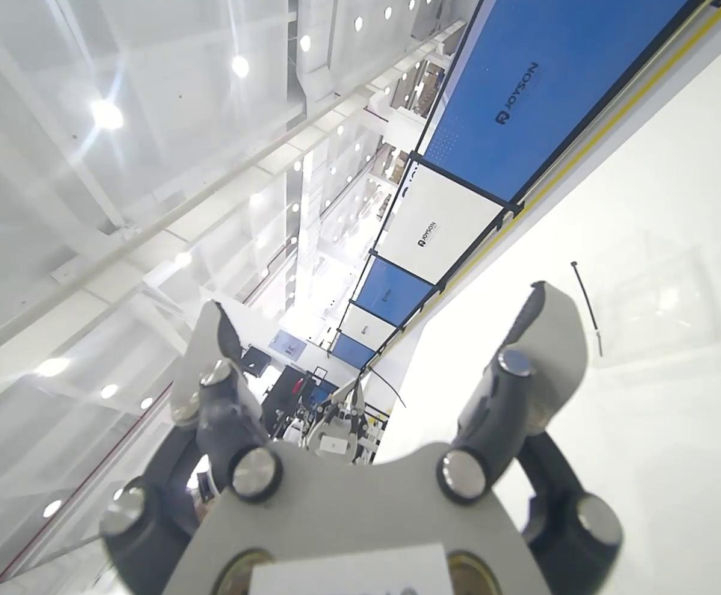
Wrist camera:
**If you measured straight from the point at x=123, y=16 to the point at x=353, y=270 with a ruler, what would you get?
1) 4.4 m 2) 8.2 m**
1)

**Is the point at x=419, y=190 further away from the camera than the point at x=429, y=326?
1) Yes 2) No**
1)

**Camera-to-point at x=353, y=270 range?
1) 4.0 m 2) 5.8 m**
2)

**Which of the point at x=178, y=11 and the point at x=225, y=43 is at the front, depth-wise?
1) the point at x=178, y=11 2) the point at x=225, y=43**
1)

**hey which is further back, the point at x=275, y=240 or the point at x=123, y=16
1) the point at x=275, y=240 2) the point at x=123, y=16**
1)

